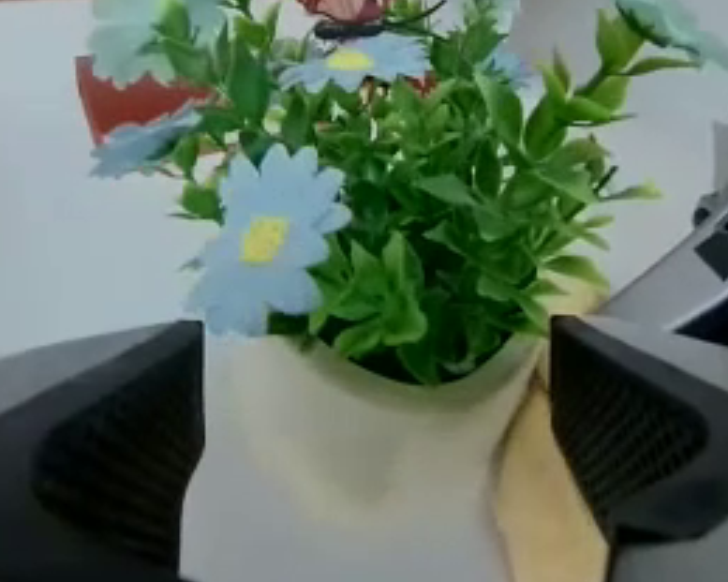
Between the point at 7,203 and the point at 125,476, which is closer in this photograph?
the point at 125,476

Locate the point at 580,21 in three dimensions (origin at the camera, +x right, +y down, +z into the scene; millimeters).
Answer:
(342, -391, 510)

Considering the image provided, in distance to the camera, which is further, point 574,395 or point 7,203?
point 7,203

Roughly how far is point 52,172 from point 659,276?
1.211ft

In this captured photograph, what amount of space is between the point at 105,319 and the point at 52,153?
172mm

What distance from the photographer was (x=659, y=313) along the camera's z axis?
0.503 ft

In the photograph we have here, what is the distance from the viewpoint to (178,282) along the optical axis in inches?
9.14

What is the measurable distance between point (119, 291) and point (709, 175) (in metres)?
0.594

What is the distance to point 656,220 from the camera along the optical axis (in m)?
0.335

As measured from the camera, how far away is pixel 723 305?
0.465 feet

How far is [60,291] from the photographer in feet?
0.692

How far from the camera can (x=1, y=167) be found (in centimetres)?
25.7

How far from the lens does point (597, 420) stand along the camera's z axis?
0.256 ft

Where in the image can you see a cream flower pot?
(375, 423)

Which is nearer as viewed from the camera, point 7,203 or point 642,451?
point 642,451

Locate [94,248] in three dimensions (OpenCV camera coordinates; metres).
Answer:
(-0.157, -0.015, 0.233)

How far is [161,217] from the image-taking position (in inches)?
10.22

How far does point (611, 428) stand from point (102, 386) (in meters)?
0.083
